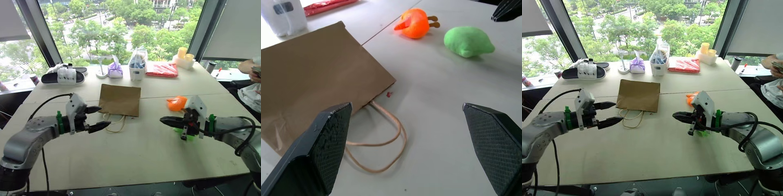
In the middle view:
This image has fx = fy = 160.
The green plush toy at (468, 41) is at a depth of 33.5cm.
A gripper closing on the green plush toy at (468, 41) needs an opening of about 9.7cm.
